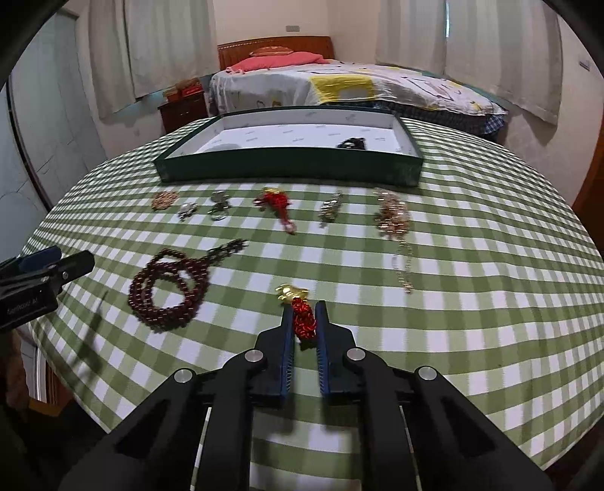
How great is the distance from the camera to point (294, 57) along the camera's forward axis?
1.628 metres

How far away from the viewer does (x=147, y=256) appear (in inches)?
6.85

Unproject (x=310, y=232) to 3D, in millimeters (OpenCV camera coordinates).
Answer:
(4, -16, 181)

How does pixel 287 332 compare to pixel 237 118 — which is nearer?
pixel 287 332

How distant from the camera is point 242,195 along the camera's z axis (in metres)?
0.223

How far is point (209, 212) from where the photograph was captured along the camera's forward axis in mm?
209

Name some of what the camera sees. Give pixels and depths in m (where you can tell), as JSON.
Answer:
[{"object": "coiled dark-red bead strand", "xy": [167, 292]}, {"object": "red knotted charm", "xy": [302, 320], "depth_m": 0.119}, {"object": "pearl flower", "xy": [187, 210], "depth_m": 0.209}, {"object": "silver pin", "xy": [330, 206], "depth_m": 0.192}, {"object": "gold brooch", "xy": [165, 198], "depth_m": 0.232}, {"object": "green tray", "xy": [291, 170], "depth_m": 0.232}]

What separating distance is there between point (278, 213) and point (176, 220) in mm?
107

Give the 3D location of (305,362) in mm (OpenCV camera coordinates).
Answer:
(0, 58, 113)

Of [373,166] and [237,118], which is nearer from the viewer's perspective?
[373,166]

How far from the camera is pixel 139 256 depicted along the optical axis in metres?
0.175

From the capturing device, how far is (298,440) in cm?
8.4

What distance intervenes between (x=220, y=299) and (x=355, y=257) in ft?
0.313

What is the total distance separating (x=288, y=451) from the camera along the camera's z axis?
8.0cm

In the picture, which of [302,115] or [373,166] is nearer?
[373,166]

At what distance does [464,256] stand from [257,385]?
17.2cm

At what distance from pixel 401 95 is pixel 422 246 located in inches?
29.41

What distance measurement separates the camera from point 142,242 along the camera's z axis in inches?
7.42
